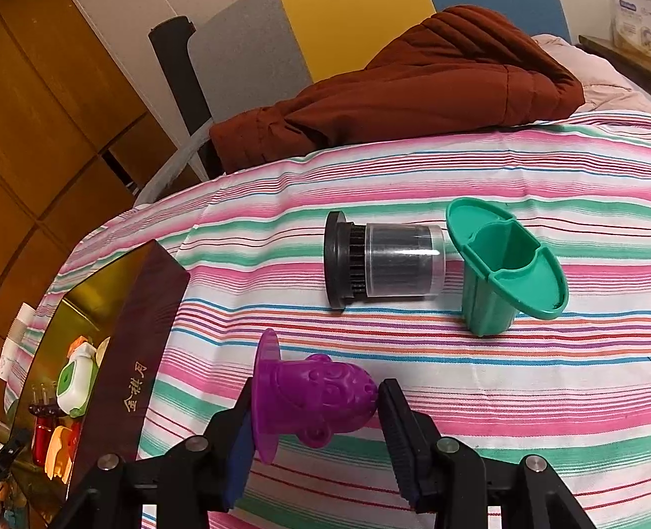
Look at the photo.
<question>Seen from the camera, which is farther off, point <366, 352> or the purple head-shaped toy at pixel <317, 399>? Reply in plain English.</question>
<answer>Point <366, 352> is further.</answer>
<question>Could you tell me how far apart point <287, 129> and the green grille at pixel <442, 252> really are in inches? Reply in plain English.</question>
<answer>I can't tell, because I don't see any green grille.</answer>
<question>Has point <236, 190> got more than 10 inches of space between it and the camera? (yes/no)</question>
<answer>Yes.</answer>
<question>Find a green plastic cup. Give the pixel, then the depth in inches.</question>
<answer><497, 274>, 4.3 inches</answer>
